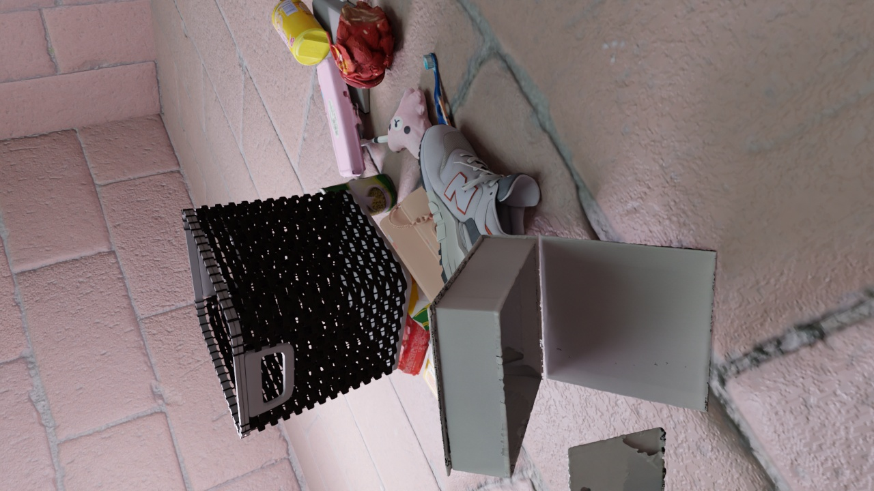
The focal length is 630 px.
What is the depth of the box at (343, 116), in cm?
109.6
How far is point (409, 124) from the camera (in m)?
0.853
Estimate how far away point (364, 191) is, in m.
1.013
